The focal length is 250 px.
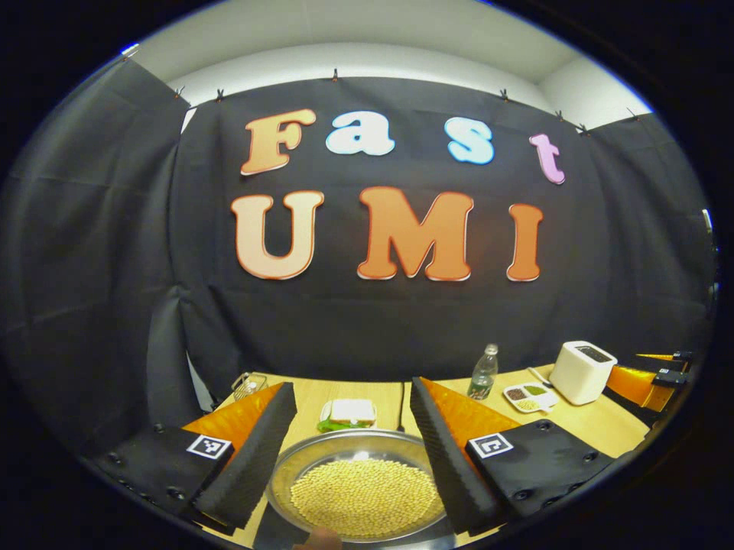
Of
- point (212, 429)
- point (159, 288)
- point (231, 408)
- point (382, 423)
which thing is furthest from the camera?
point (159, 288)

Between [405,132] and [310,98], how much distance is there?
0.410 m

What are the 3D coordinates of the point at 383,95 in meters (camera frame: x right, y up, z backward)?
(0.080, 0.765, -0.684)

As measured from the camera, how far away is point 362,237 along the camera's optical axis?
75.0 cm

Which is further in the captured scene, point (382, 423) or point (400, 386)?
point (400, 386)

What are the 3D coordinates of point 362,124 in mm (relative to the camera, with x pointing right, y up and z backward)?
(-6, 599, -710)

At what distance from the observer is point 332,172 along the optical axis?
0.731m

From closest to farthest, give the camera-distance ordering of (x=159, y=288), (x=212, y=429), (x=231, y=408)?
(x=212, y=429) → (x=231, y=408) → (x=159, y=288)

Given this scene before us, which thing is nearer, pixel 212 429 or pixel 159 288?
pixel 212 429

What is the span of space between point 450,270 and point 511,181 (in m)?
0.436

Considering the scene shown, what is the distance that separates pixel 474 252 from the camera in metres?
0.738

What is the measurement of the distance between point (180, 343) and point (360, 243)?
2.558ft

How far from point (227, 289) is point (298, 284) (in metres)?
0.296

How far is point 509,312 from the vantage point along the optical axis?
751 mm

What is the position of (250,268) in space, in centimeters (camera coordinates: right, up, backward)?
(-40.5, 2.6, -78.3)

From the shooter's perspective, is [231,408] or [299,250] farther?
[299,250]

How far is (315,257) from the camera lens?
2.513 ft

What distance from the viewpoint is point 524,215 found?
2.322 feet

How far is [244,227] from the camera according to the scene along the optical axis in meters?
0.762

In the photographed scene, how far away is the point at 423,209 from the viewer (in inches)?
28.93

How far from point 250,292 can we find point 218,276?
0.517 feet

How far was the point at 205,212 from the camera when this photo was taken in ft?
2.486

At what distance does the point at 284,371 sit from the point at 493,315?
0.803 m
